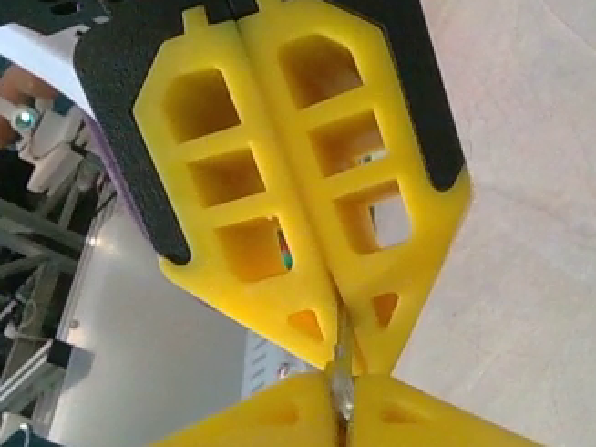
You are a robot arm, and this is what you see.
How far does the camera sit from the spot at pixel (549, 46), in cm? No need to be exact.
It's roughly 39 cm from the lens.

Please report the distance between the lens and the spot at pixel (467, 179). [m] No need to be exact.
Its depth is about 0.10 m.

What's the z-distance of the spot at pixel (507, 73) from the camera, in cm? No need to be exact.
Roughly 41 cm from the viewpoint.

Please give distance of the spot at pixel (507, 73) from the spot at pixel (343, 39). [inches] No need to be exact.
I get 13 in.

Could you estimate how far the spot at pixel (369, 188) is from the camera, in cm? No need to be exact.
Its depth is about 11 cm.

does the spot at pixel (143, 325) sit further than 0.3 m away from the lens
Yes

